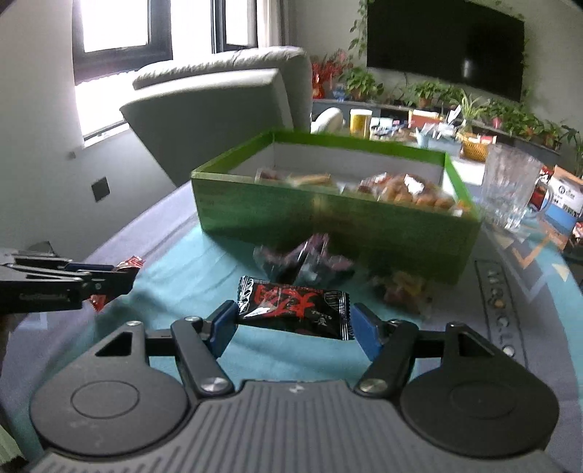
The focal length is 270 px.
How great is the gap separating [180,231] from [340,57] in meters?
2.551

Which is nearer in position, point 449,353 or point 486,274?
point 449,353

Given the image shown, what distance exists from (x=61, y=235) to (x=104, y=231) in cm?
24.2

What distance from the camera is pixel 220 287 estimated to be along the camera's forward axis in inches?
8.91

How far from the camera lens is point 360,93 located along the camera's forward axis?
2.140 m

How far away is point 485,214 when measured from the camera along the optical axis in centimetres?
31.3

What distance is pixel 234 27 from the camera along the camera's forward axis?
171.3cm

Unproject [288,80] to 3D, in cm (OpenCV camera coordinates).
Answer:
(-1.5, -43.2, 63.1)

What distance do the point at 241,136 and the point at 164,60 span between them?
104.9 cm

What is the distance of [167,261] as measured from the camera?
0.256m

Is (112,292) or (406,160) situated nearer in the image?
(112,292)

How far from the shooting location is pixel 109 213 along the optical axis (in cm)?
104.3

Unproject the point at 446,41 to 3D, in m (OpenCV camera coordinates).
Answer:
(1.398, -1.847, 1.671)

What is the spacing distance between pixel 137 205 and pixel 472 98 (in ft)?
9.373

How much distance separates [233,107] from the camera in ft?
2.015

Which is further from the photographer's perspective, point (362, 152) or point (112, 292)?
point (362, 152)

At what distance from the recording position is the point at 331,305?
0.134 meters
